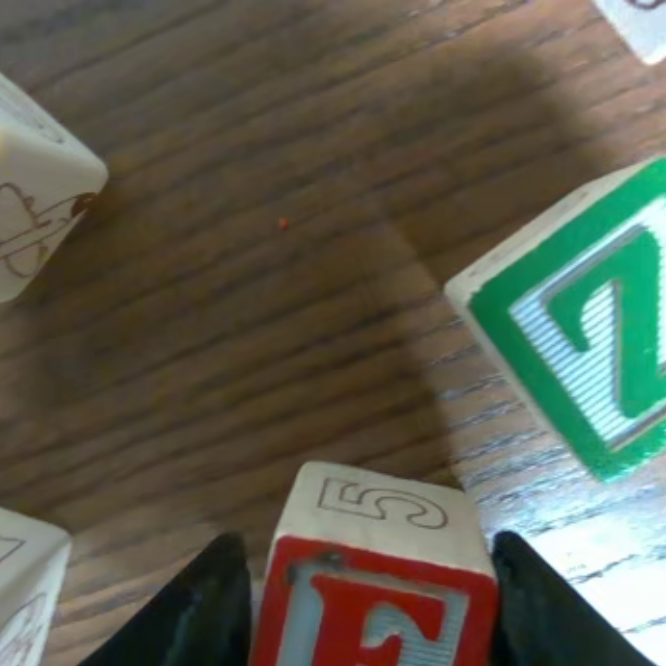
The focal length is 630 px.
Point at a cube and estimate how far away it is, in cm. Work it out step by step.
Location: (380, 599)
Opposite edges: (268, 573), (494, 613)
Span in pixels = √((494 - 268)² + (613 - 573)²) = 230 px
True span ≈ 2.9 cm
Depth = focal length · true span / span in pixels = 630 · 2.9 / 230 = 7.9 cm
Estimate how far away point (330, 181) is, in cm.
10.3
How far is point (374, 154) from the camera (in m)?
0.102
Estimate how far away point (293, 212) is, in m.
0.104
